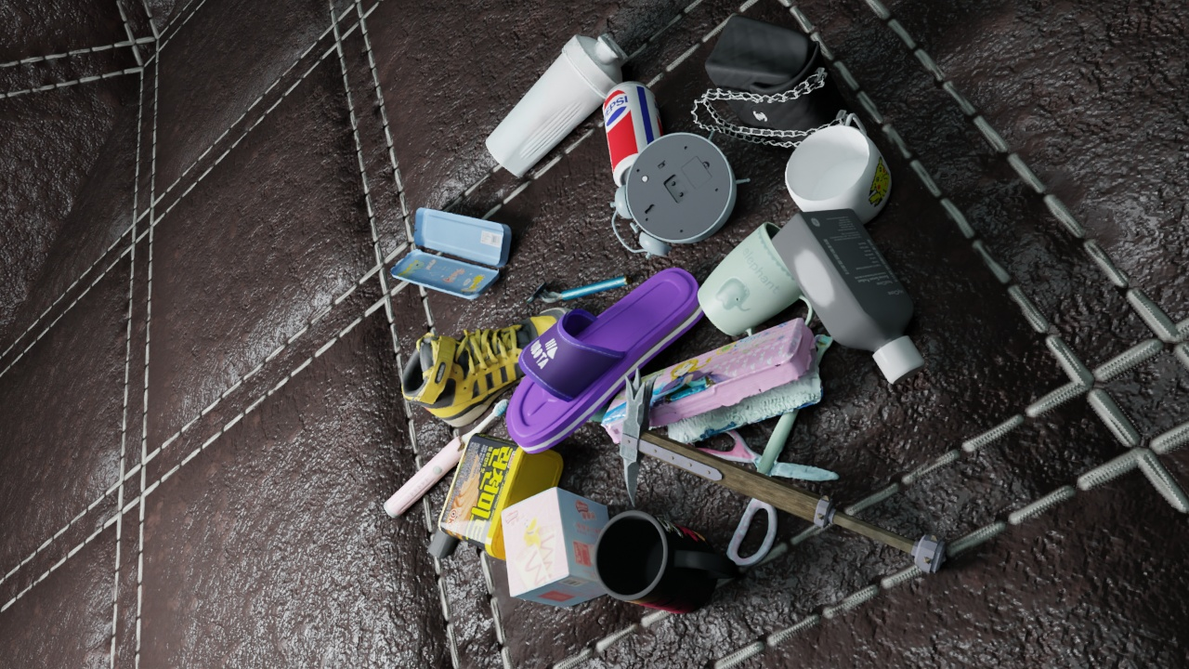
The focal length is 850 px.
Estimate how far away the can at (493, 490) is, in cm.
98.5
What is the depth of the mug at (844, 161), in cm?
87.3
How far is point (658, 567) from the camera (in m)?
0.77
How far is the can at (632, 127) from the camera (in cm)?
106.8
